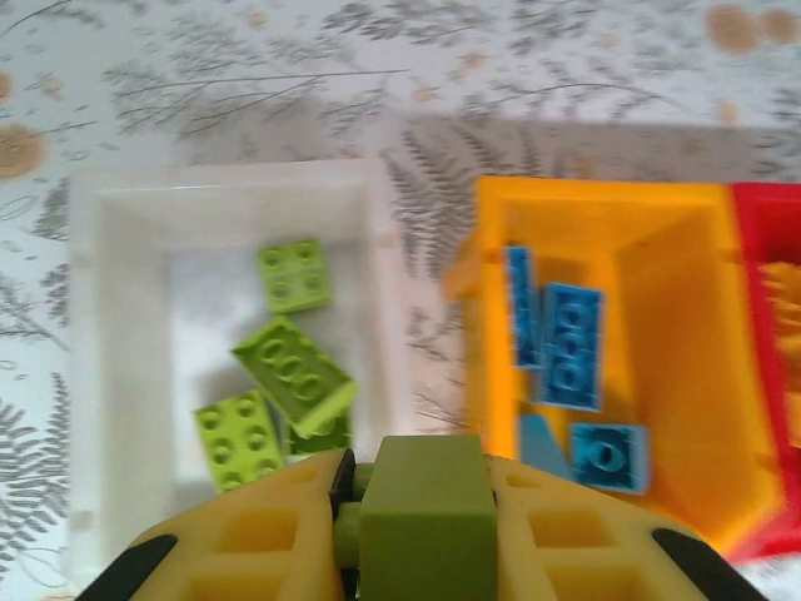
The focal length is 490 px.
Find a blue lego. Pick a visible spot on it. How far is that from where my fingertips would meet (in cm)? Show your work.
Where the fingertips would meet: at (414, 479), depth ≈ 9.4 cm
Blue lego: at (568, 382), depth ≈ 25.2 cm
Forward = object depth − fingertip depth = 25.2 − 9.4 = 15.8 cm
Right of the fingertips ≈ 8.3 cm
Down from the fingertips ≈ 0.8 cm
Total distance = √(forward² + right² + down²) = √(15.8² + 8.3² + 0.8²) = 17.9 cm
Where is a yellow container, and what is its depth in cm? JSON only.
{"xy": [655, 244], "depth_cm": 25.7}
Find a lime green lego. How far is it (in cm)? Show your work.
Location: (429, 513)
Edge pixels: (359, 518), (496, 518)
Apparent span = 496 − 359 = 137 px
Real span ≈ 1.8 cm
Depth = focal length × real span ÷ apparent span = 490 × 1.8 ÷ 137 = 6.4 cm
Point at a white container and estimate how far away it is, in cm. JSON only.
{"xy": [168, 293], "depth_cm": 24.6}
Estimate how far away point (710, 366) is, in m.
0.224
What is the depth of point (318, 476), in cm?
8.0
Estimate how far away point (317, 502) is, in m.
0.071
